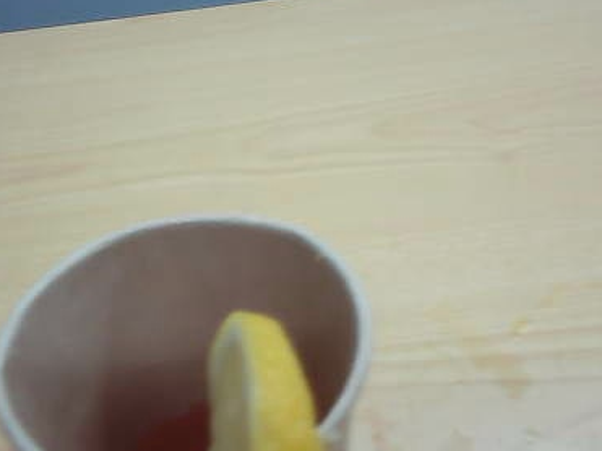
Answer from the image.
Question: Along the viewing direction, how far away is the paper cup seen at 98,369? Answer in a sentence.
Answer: From the lens, the paper cup seen at 98,369 is about 168 millimetres away.

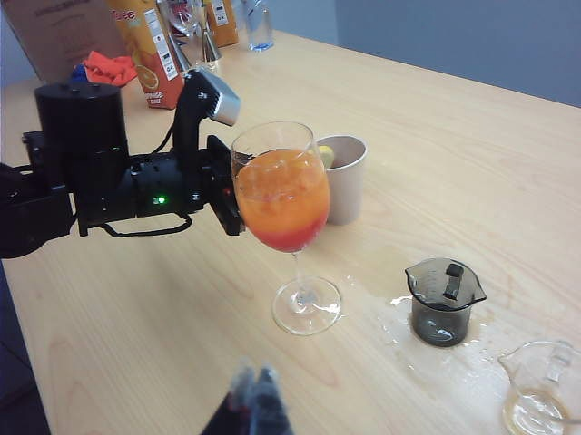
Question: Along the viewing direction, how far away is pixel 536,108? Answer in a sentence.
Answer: From the lens, pixel 536,108 is about 650 millimetres away.

